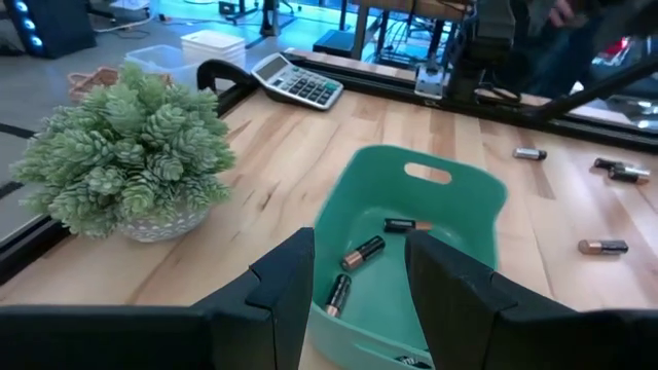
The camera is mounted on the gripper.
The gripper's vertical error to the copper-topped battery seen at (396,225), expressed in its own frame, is 3.9 in down.
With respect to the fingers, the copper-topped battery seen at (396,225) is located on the right.
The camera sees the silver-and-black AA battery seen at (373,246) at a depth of 12.5 in.
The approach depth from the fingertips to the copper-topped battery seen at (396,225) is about 8.4 in.
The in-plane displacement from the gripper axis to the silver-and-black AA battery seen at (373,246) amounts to 1.1 in to the right and 4.1 in down.
